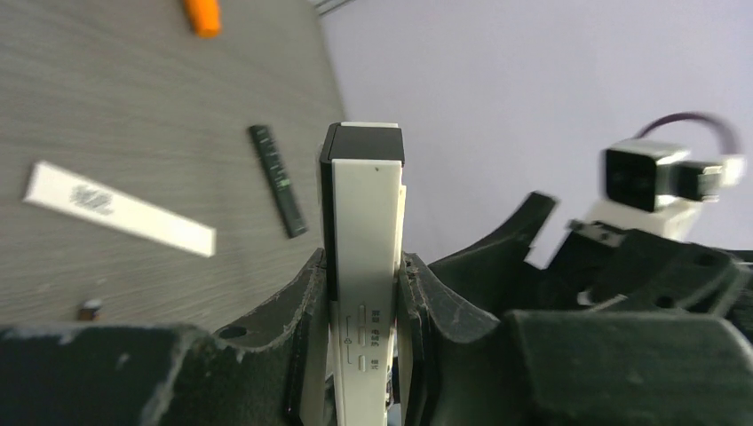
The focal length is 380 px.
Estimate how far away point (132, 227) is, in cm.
29.9
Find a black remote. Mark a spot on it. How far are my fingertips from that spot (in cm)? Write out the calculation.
Where the fingertips would meet: at (368, 261), depth ≈ 14.9 cm
Black remote: at (259, 132), depth ≈ 48.6 cm
Ahead = object depth − fingertip depth = 48.6 − 14.9 = 33.7 cm
Right of the fingertips ≈ -14.5 cm
Down from the fingertips ≈ -12.2 cm
Distance = √(ahead² + right² + down²) = √(33.7² + (-14.5)² + (-12.2)²) = 38.7 cm
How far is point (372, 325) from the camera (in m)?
0.127
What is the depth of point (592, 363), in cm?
3.2
